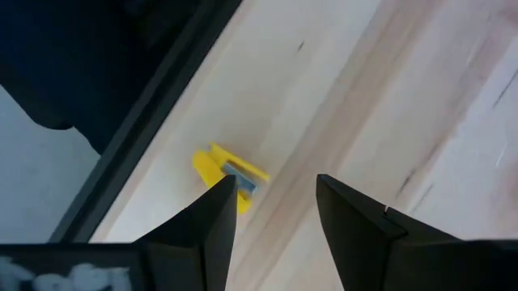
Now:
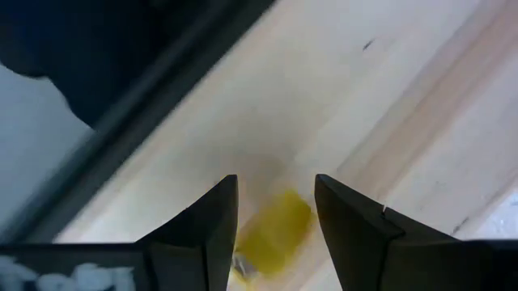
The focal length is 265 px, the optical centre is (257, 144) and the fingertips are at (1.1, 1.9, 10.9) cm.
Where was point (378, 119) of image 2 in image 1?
[320, 104]
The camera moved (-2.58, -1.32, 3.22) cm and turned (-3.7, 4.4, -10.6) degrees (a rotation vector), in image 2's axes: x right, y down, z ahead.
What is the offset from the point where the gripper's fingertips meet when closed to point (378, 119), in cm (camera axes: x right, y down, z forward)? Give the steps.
Same point in image 1: (320, 104)
Lens distortion: small
Corrected for the turn = (320, 104) rotated by (3.7, -4.4, 10.6) degrees = (307, 98)
Parallax in x = 307 − 378 = -71 px
Pixels from centre = 307 − 257 = 50 px
Depth = (focal length × move right − pixels from centre × move ahead) / parallax = (265 × (-2.58) − 50 × 3.22) / (-71) = (-683.7 − 161) / (-71) = -844.7 / (-71) = 11.9 cm
Right of the camera = (x − centre x) × depth / focal length = (378 − 257) × 11.9 / 265 = 5.4 cm
Down from the camera = (y − centre y) × depth / focal length = (119 − 144) × 11.9 / 265 = -1.1 cm
From the fingertips = (right, down, depth) − fingertips = (5.4, -1.1, 11.9) − (1.1, 1.9, 10.9) = (4.3, -3.0, 1.0) cm
Would the fingertips close on that exact spot? no
